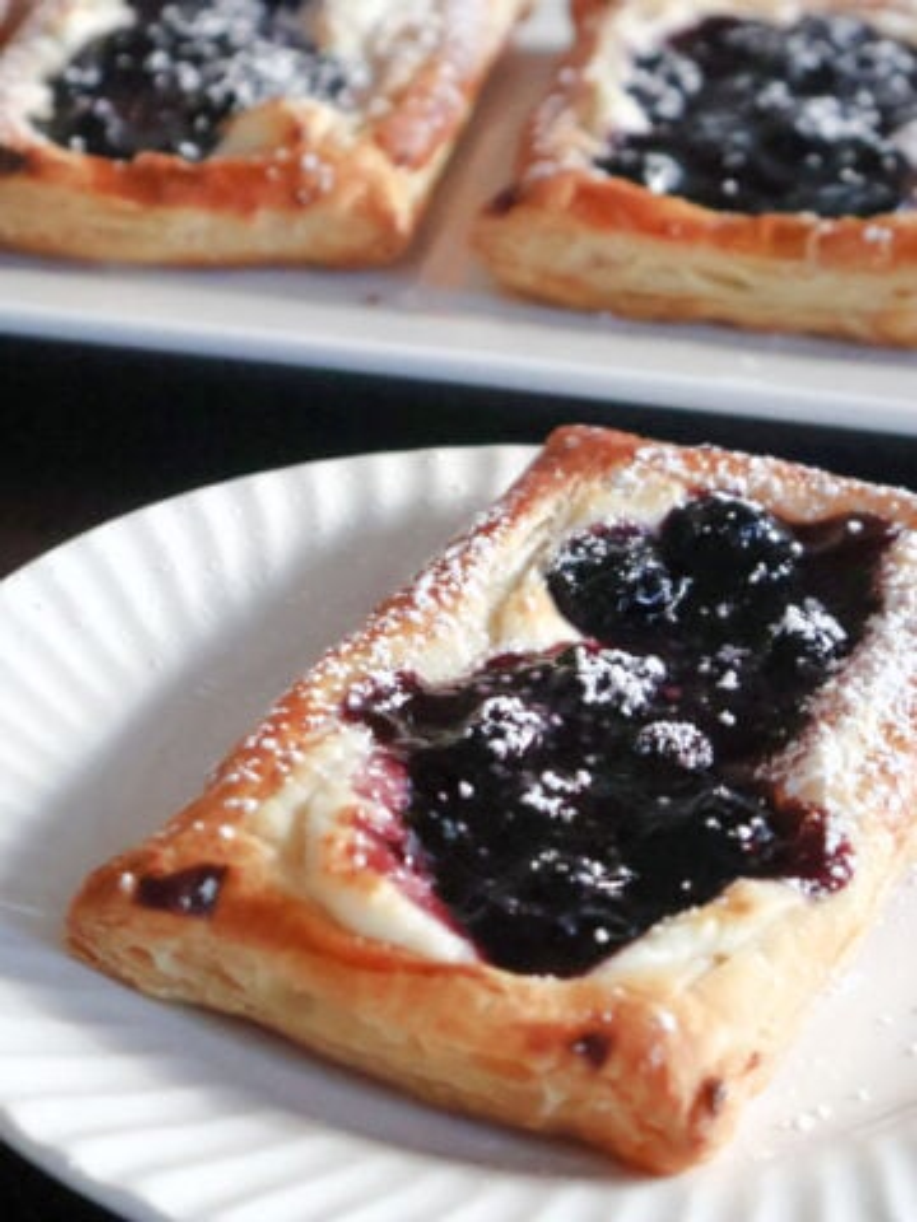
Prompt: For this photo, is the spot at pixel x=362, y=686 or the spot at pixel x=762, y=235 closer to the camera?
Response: spot at pixel x=362, y=686

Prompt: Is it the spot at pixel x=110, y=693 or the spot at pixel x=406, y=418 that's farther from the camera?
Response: spot at pixel x=406, y=418

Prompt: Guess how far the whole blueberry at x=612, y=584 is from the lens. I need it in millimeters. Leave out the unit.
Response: 329

